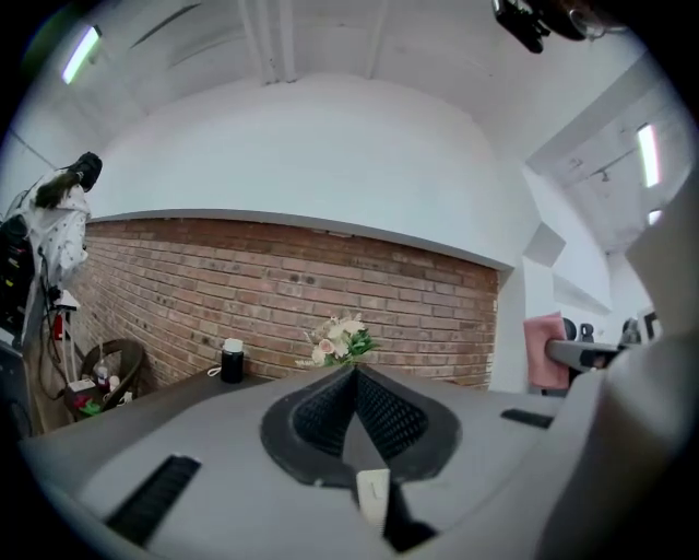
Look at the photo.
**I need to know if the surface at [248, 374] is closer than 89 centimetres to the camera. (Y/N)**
Y.

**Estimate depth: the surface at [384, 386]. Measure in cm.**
7.5 centimetres.

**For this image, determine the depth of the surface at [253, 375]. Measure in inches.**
22.8 inches.

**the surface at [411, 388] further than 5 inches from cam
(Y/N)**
N.

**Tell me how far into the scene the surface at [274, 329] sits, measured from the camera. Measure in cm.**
65.0 centimetres.

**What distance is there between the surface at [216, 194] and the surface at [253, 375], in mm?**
831 millimetres.

